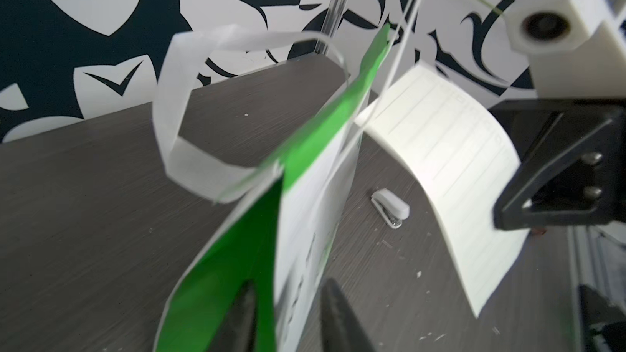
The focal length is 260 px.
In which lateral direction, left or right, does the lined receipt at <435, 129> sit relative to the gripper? right
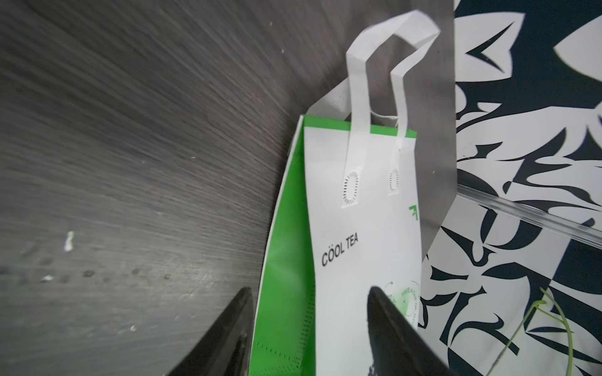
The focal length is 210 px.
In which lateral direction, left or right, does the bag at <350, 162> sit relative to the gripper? right
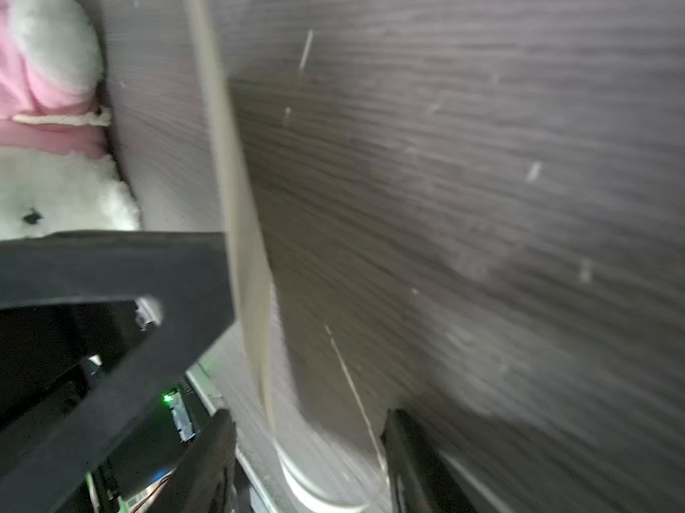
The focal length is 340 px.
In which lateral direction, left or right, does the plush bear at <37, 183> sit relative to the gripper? left
